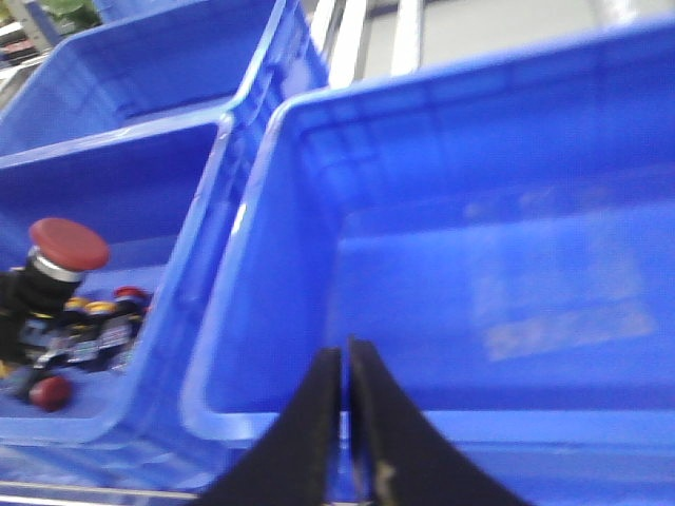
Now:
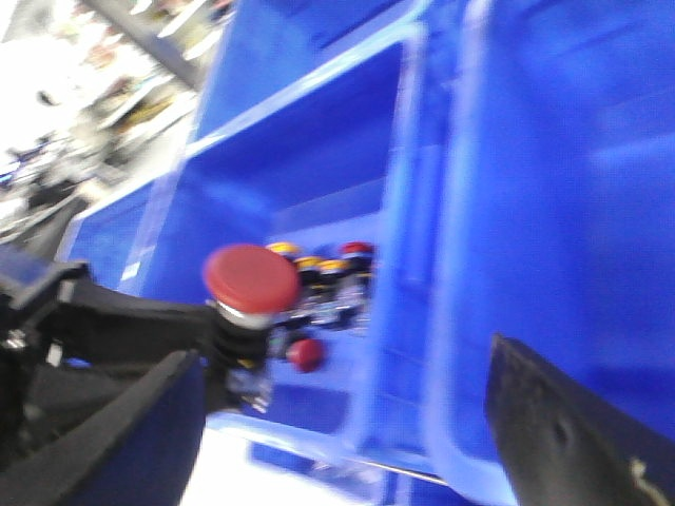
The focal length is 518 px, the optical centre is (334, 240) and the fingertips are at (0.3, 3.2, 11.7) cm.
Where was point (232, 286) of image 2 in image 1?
[53, 239]
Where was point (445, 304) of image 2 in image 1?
[215, 308]
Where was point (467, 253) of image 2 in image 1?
[239, 276]
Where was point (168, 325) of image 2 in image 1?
out of view
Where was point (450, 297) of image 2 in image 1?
[220, 305]
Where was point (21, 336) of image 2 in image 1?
out of view
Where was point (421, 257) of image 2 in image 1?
[199, 284]
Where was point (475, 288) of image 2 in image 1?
[240, 304]
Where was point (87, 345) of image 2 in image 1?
out of view
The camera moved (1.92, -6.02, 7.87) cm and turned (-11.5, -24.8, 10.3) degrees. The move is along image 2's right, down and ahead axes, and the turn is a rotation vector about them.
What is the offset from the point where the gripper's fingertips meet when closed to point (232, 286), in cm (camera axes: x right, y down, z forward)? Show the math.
Match in image 1: (53, 239)
Lens distortion: small
With the camera's turn undone = (53, 239) rotated by (11.5, 24.8, -10.3) degrees = (293, 165)
Shift in y = 165 − 286 = -121 px
Pixels from centre = 165 − 240 = -75 px
Depth = (focal length × move down − pixels from centre × move ahead) / shift = (518 × (-6.02) − (-75) × 7.87) / (-121) = (-3118.36 − (-590.25)) / (-121) = -2528.11 / (-121) = 20.9 cm
Right of the camera = (x − centre x) × depth / focal length = (232 − 334) × 20.9 / 518 = -4.1 cm
Down from the camera = (y − centre y) × depth / focal length = (286 − 240) × 20.9 / 518 = 1.9 cm
Offset = (right, down, depth) − fingertips = (-4.1, 1.9, 20.9) − (0.3, 3.2, 11.7) = (-4.4, -1.3, 9.2) cm
If I closed now, would that point be between the fingertips? no
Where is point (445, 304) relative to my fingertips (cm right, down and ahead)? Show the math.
Match in image 1: (215, 308)
Lens distortion: small
With the camera's turn undone = (215, 308) rotated by (11.5, 24.8, -10.3) degrees = (447, 202)
Shift in y = 202 − 304 = -102 px
Pixels from centre = 202 − 240 = -38 px
Depth = (focal length × move down − pixels from centre × move ahead) / shift = (518 × (-6.02) − (-38) × 7.87) / (-102) = (-3118.36 − (-299.06)) / (-102) = -2819.3 / (-102) = 27.6 cm
Right of the camera = (x − centre x) × depth / focal length = (445 − 334) × 27.6 / 518 = 5.9 cm
Down from the camera = (y − centre y) × depth / focal length = (304 − 240) × 27.6 / 518 = 3.4 cm
Offset = (right, down, depth) − fingertips = (5.9, 3.4, 27.6) − (0.3, 3.2, 11.7) = (5.6, 0.2, 15.9) cm
If I closed now, would that point be between the fingertips? no
